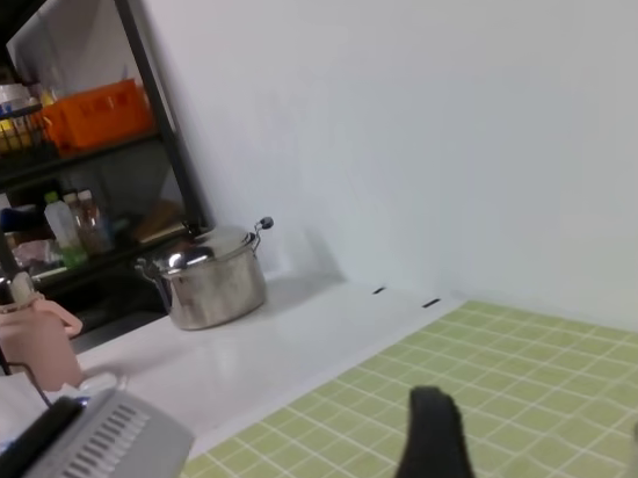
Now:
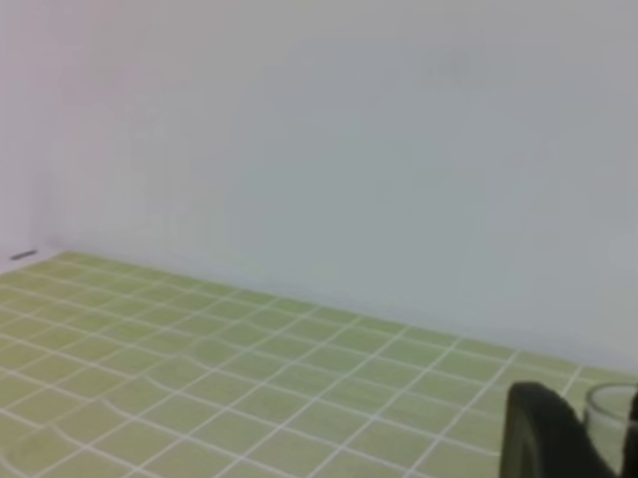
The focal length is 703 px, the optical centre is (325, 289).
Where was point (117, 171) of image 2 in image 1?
[514, 239]
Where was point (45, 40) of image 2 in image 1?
[451, 145]
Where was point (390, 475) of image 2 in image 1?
out of view
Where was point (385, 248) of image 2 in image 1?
out of view
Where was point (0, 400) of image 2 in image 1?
[478, 432]
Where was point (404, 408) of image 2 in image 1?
out of view
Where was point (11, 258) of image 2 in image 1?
[423, 306]
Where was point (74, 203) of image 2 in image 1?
[475, 264]
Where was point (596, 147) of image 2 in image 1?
out of view
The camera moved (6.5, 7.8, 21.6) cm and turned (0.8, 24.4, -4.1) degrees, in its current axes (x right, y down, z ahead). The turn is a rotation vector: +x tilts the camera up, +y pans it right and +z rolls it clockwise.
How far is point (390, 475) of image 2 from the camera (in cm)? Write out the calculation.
Match in image 1: out of view, so can't triangulate
Depth ≈ 40.7 cm
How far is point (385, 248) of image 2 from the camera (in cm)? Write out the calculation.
Match in image 1: out of view, so can't triangulate
Depth ≈ 60.1 cm
